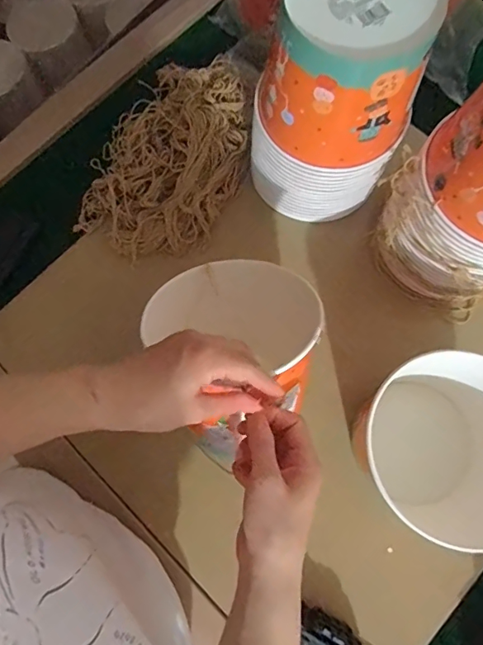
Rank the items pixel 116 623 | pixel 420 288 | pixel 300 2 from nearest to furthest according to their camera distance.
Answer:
pixel 116 623 → pixel 300 2 → pixel 420 288

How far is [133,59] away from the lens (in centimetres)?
65.3

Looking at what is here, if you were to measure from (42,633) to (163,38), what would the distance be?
2.319 feet

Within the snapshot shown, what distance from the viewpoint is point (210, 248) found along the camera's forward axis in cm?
60.1

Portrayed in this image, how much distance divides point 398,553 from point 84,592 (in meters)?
0.358

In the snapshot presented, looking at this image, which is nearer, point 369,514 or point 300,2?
point 300,2

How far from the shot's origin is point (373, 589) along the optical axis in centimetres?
52.5

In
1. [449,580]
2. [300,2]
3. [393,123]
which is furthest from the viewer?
[449,580]

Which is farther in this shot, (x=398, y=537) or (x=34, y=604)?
(x=398, y=537)

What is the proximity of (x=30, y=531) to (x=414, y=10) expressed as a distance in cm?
48.7

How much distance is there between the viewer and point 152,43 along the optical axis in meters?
0.661

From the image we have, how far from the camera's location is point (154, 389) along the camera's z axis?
321 mm

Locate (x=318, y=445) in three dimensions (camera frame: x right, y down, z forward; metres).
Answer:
(0.087, 0.139, 0.552)

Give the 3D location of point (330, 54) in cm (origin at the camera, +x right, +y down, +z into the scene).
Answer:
(7.0, -21.2, 36.8)

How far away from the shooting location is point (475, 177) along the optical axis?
1.293 feet

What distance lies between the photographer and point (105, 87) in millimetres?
650

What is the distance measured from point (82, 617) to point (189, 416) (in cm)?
13.2

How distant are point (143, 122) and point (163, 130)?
2.8cm

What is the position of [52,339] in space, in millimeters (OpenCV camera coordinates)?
(-235, 20, 580)

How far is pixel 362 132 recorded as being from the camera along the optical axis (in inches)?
17.30

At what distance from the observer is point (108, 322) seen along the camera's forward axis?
593mm

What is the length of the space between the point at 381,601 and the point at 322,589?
63 mm

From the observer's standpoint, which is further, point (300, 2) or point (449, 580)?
point (449, 580)
